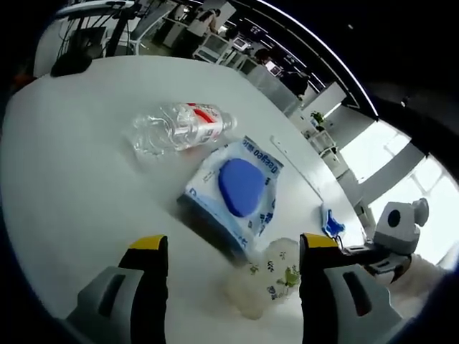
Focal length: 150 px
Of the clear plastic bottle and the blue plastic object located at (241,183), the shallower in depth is the clear plastic bottle.
